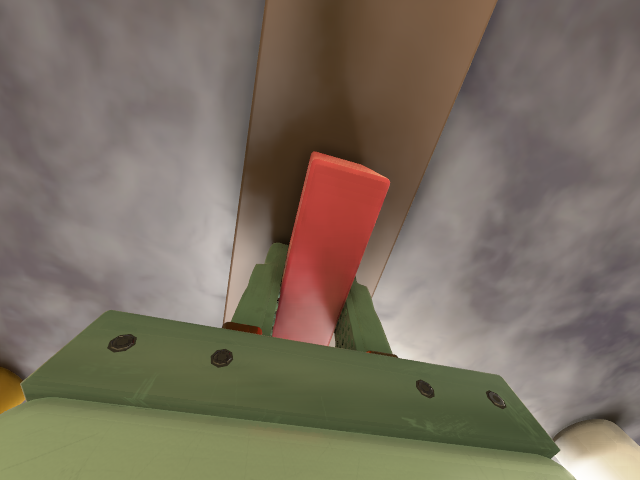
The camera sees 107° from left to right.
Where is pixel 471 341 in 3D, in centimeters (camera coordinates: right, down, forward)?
(12.7, 8.5, 19.8)

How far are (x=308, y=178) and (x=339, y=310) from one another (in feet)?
0.198

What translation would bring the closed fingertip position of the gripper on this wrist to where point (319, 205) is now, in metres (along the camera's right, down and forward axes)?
(0.007, -0.028, -0.064)

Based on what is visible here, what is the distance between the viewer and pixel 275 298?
0.097 m

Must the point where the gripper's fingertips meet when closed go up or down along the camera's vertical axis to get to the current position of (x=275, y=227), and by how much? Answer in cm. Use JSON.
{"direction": "up", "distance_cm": 2.3}

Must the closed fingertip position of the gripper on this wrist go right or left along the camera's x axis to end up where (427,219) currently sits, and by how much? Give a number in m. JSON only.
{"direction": "right", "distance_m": 0.077}

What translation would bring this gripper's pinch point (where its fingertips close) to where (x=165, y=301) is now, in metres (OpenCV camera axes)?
(-0.105, 0.029, 0.019)

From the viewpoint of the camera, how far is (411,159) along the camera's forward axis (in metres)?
0.130

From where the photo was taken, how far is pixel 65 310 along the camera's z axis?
0.559 feet

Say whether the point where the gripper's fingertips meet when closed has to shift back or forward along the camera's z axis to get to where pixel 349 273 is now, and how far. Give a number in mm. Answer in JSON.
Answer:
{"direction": "back", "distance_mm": 52}

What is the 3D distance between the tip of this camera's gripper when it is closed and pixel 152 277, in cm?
10.9

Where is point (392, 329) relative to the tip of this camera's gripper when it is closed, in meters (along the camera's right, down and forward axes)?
(0.065, 0.057, 0.038)

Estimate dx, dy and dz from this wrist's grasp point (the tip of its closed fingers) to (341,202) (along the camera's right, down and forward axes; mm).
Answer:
(15, -29, -64)

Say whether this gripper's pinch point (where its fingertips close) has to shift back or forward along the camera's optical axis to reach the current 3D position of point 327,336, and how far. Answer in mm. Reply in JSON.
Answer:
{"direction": "back", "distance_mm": 38}

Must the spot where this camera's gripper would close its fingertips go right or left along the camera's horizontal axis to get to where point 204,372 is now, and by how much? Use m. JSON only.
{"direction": "left", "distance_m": 0.017}

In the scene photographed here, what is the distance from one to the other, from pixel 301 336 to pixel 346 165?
0.080 metres

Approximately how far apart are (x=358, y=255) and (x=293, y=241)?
27 mm

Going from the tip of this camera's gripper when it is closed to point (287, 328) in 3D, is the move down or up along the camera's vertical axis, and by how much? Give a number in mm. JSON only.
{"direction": "down", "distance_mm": 26}

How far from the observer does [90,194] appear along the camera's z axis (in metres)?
0.139

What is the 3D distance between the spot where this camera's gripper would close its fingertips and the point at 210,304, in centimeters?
8.3
